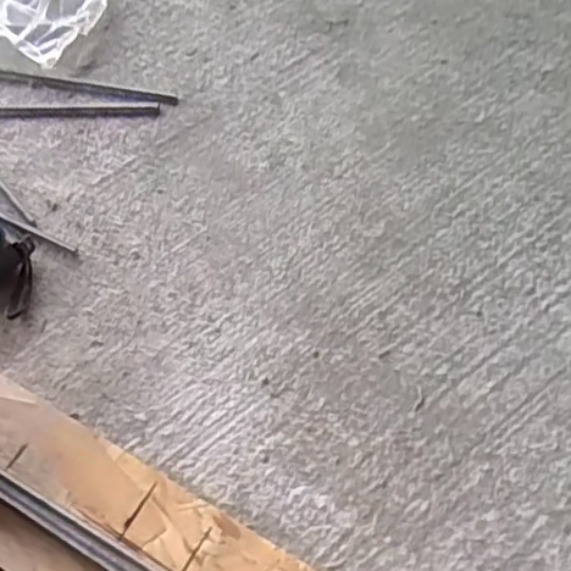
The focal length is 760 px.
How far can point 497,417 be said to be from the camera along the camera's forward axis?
1.858 ft

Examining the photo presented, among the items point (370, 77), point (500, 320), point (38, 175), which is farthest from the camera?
point (370, 77)

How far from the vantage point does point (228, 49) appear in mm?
762

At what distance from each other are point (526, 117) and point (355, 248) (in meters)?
0.218

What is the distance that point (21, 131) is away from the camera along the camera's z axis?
27.88 inches

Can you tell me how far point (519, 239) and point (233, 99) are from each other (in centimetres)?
29.3

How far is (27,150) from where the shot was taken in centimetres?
69.6

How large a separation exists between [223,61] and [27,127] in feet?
0.655

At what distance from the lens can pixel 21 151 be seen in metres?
0.695

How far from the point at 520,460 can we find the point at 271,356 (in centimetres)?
19.5

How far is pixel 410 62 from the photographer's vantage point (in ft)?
2.497

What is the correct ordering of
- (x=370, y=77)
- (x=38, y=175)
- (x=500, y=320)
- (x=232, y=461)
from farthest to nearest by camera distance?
(x=370, y=77) > (x=38, y=175) > (x=500, y=320) > (x=232, y=461)

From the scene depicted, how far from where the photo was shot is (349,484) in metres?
0.540

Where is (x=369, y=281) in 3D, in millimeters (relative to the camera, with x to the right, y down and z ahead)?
(68, -3, 628)

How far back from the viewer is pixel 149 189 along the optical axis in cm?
67.4

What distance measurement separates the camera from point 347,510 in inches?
20.92

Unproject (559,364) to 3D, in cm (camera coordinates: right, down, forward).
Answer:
(20.5, 5.9, 58.6)

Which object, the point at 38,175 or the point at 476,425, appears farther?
the point at 38,175

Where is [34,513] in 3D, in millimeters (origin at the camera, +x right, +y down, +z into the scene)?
(-170, 154, 505)

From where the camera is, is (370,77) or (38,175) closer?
(38,175)

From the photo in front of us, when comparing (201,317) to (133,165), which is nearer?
(201,317)

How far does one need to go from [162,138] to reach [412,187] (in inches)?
9.11

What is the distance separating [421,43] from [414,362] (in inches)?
13.90
